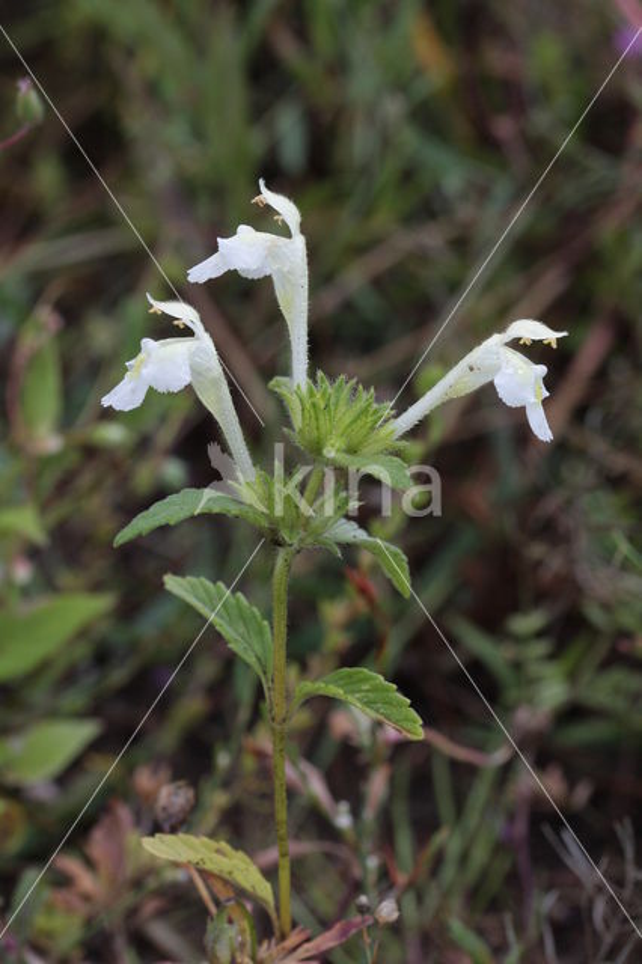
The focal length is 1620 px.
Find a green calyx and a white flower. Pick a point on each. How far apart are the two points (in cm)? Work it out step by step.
Green calyx: at (336, 419), depth ≈ 22.4 cm
White flower: at (272, 264), depth ≈ 23.5 cm
Gap in the image plane ≈ 2.5 cm
Depth gap = 23.5 − 22.4 = 1.1 cm
Straight-line distance = √(gap in the image plane² + depth gap²) = √(2.5² + 1.1²) = 2.7 cm
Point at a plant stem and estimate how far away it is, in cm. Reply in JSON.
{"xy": [281, 726], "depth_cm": 22.8}
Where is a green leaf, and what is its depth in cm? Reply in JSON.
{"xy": [187, 511], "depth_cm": 21.1}
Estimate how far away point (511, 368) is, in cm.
22.5
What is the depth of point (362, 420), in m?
0.224
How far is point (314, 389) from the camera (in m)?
0.224
